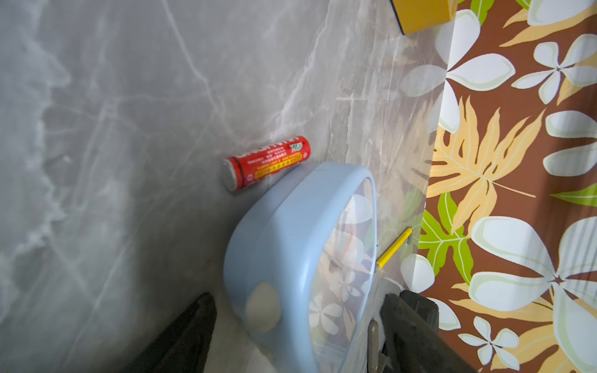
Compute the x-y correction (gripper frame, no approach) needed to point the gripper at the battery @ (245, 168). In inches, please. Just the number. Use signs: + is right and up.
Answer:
-0.9, 2.2
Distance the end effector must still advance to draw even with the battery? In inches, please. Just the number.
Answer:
0.7
